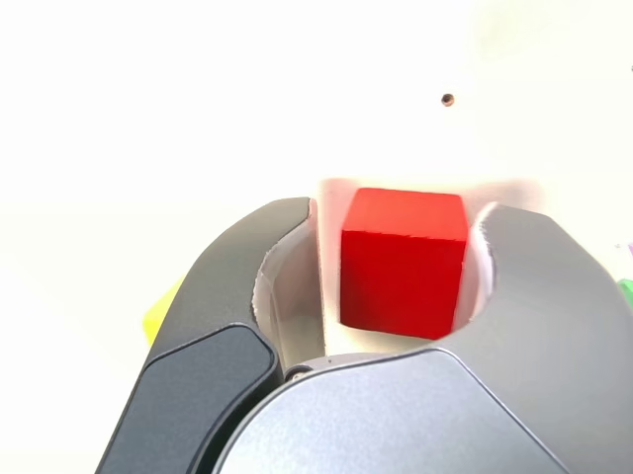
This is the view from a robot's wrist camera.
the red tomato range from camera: Not in this picture
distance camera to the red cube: 12.0 cm
